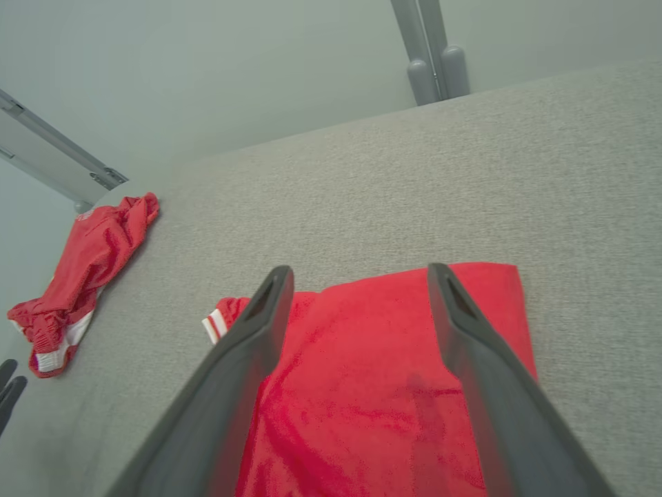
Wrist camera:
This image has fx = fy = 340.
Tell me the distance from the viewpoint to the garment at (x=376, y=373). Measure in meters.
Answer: about 0.218 m
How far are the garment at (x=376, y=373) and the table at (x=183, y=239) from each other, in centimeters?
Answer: about 30.2 cm
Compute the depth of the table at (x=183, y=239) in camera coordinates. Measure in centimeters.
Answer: about 41.7 cm
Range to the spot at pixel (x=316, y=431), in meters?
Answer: about 0.218 m
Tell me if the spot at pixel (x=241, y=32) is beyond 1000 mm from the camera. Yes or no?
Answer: no
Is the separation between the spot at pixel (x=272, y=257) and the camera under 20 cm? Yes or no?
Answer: no
